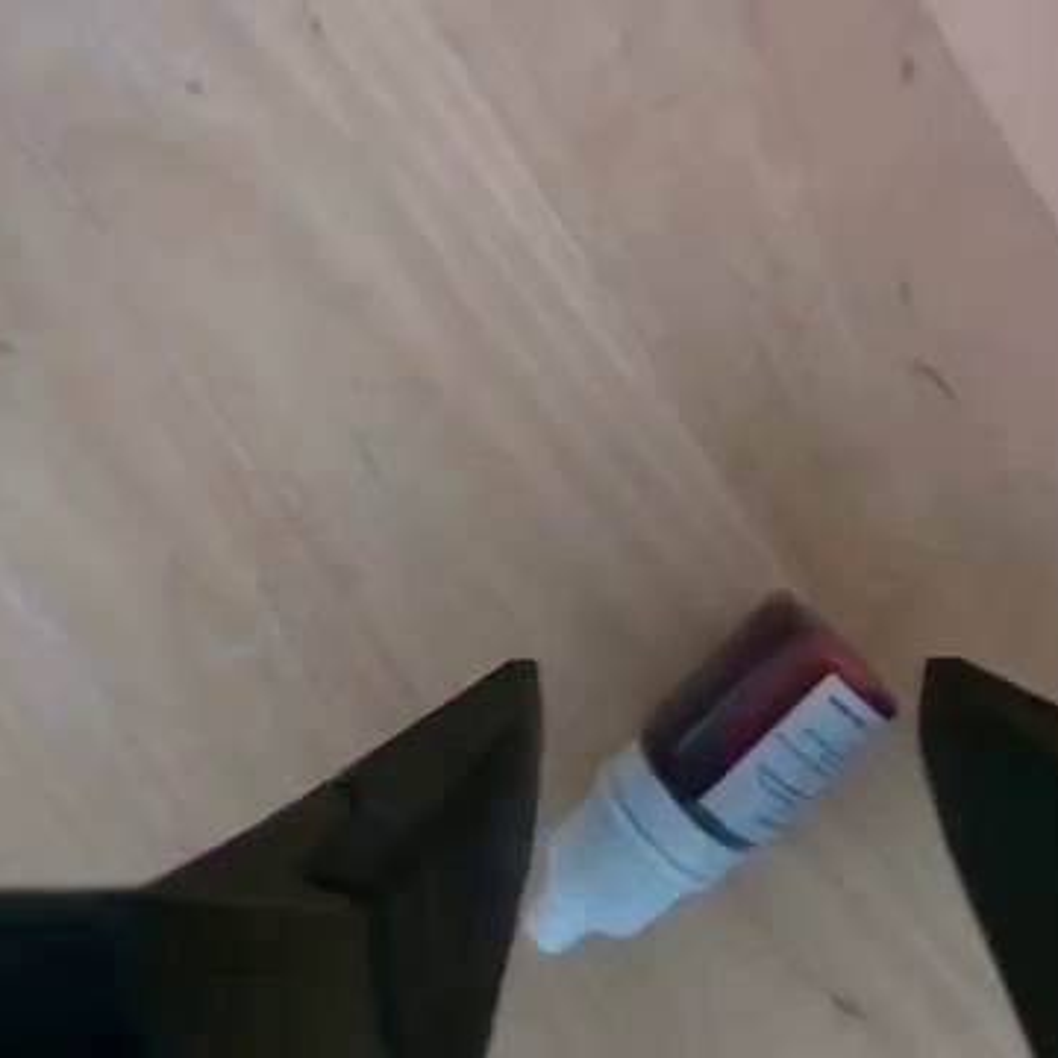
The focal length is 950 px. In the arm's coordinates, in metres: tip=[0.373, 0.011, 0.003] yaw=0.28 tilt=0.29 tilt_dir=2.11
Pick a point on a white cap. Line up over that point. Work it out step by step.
White cap: pixel (627, 853)
Spot straight below the gripper: (729, 698)
Gap right in the image ≈ -0.011 m
Gap up in the image ≈ -0.016 m
Image right, in the arm's axes = (cos(yaw), sin(yaw)) = (cos(0.28), sin(0.28)) = (0.961, 0.276)
Image up, in the arm's axes = (-sin(yaw), cos(yaw)) = (-0.276, 0.961)
Move = gap right * image right + gap up * image up = -0.011 * (0.961, 0.276) + (-0.016) * (-0.276, 0.961) = (-0.006, -0.018) m
Target = tip + move = (0.373, 0.011) + (-0.006, -0.018) = (0.367, -0.007) m
Distance to move = sqrt((-0.006)^2 + (-0.018)^2) = 0.019 m
Lined up to begin with (within 0.02 m)? 0.019 < 0.02, so yes
